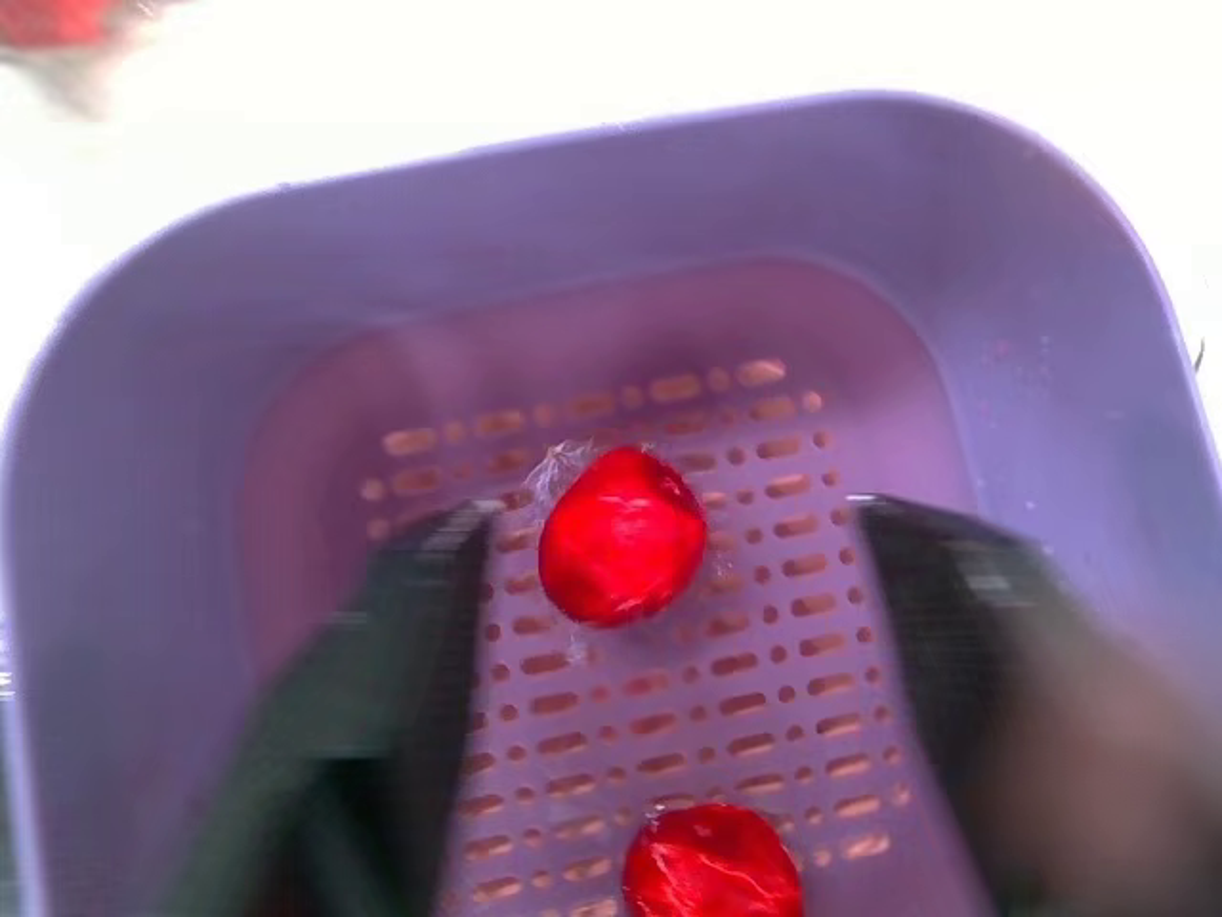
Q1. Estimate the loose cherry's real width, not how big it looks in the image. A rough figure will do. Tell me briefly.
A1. The loose cherry: about 0.03 metres.

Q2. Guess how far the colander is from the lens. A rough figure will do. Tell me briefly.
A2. Somewhere near 0.10 metres.

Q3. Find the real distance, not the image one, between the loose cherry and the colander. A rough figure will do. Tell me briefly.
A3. About 0.05 metres apart.

